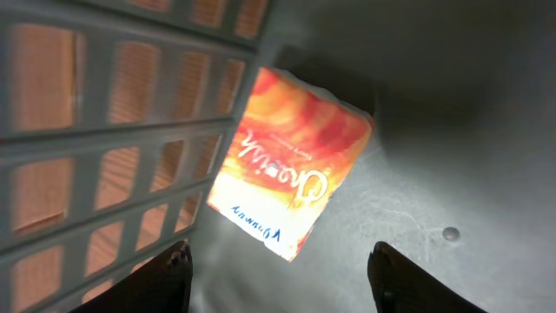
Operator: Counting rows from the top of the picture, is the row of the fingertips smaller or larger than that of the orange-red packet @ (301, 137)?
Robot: The row number is larger for the fingertips.
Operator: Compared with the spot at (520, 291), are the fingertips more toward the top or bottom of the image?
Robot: The fingertips are closer to the top edge than the spot at (520, 291).
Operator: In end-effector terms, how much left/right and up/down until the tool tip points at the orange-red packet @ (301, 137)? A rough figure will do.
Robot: Depth aside, aligning with the orange-red packet needs a move of 10 mm right and 26 mm up.
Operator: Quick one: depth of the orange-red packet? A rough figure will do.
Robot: The orange-red packet sits 122 mm from the camera.
